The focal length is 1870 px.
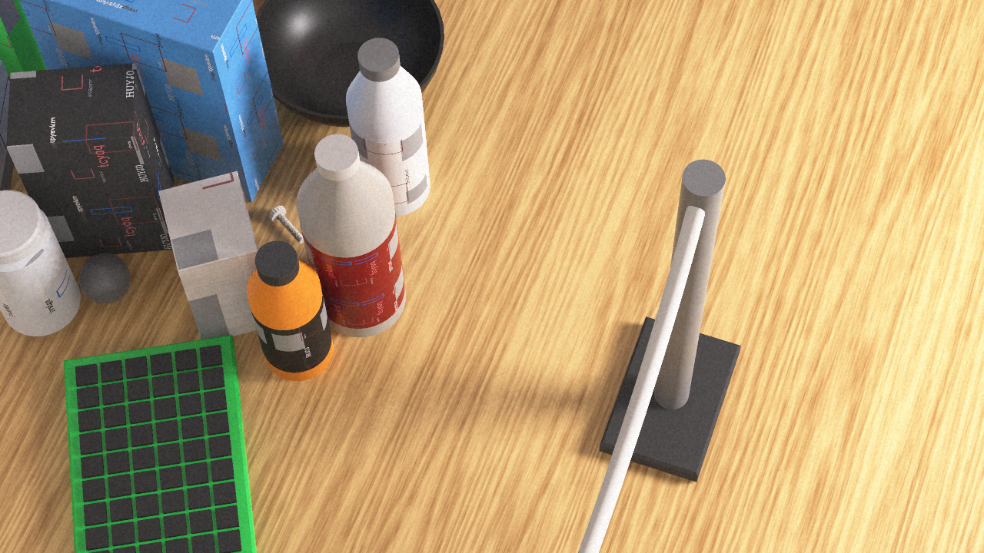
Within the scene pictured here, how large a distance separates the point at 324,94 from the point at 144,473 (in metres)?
0.364

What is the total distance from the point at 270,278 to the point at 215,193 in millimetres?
101

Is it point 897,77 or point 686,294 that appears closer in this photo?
point 686,294

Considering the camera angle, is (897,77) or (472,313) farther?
(897,77)

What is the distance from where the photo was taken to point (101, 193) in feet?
4.628

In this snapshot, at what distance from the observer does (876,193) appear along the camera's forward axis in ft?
4.940

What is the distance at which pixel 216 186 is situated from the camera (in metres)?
1.382

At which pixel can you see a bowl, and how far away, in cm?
(331, 44), 158.1 cm

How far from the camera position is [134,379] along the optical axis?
142.4cm

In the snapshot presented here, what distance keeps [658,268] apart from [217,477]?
1.247 ft

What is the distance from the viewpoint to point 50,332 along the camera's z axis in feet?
4.759

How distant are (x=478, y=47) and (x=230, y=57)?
28.4 centimetres

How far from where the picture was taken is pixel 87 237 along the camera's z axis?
1466 millimetres

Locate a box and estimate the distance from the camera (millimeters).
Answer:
(91,157), 1367 millimeters

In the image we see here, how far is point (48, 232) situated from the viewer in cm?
137.5

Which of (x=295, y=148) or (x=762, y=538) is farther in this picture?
(x=295, y=148)

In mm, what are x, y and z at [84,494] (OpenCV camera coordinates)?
(-299, 160, 1377)

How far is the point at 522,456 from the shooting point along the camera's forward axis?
55.22 inches

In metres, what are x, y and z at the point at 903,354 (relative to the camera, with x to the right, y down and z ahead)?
(0.316, 0.060, 1.437)
